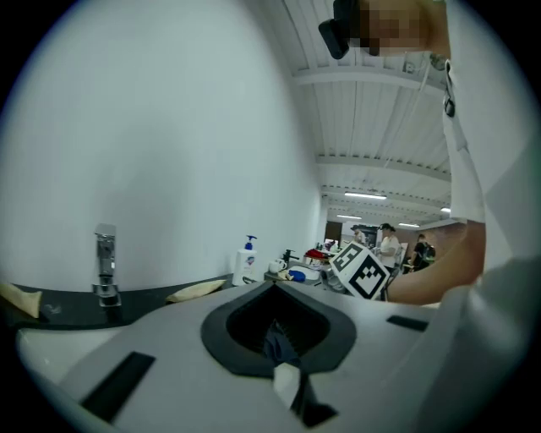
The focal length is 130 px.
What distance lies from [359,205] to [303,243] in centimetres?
323.2

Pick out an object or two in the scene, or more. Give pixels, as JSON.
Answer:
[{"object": "faucet", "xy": [105, 266]}]

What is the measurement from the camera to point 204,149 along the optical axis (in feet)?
1.31

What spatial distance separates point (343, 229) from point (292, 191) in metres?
3.91

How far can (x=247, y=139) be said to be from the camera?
600mm

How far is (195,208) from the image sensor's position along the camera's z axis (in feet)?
1.35

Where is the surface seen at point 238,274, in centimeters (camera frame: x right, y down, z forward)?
(-12.5, 22.0, 45.4)

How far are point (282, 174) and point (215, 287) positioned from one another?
95.2 cm

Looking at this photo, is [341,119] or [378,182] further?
[378,182]

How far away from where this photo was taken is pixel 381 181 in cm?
300.7

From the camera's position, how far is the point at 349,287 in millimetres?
145

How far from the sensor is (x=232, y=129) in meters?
0.50

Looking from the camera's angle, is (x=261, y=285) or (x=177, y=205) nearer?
(x=261, y=285)

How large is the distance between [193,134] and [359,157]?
3.39 metres

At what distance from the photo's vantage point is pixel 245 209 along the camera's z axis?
0.67m

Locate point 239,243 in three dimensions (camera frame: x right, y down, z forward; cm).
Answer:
(-16.8, 13.9, 65.3)

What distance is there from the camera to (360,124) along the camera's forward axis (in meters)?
1.65

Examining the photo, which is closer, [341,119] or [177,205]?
[177,205]
